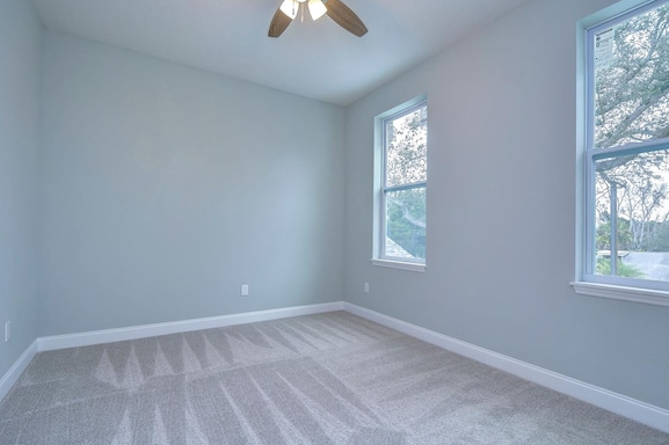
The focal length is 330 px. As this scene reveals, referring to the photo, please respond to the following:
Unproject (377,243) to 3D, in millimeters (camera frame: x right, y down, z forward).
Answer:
(547, 269, 4149)

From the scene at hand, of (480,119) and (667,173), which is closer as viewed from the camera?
(667,173)

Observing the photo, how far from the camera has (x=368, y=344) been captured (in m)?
3.21

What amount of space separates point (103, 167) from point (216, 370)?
2.22 m

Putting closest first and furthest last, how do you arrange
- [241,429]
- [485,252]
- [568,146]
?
1. [241,429]
2. [568,146]
3. [485,252]

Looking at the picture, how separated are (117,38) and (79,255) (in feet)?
6.77

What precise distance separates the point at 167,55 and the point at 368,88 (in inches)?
88.3

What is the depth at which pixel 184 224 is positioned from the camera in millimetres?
3599

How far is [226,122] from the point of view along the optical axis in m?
3.84

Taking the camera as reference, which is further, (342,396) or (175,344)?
(175,344)

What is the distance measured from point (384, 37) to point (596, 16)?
1556mm

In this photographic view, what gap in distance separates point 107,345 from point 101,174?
1622 mm

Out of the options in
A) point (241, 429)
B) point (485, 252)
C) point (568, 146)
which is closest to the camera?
point (241, 429)

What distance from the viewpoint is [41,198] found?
2983 millimetres

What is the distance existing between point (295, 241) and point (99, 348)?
7.35 feet

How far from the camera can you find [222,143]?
3810 millimetres

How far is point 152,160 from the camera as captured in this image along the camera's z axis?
3438 millimetres

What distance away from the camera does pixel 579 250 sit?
85.8 inches

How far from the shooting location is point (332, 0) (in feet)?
7.00

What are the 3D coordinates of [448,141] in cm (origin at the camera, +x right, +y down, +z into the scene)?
(109, -77, 310)

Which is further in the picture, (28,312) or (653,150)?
(28,312)

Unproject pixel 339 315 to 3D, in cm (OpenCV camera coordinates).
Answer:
(7, 121, 429)

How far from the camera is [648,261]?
6.34 ft
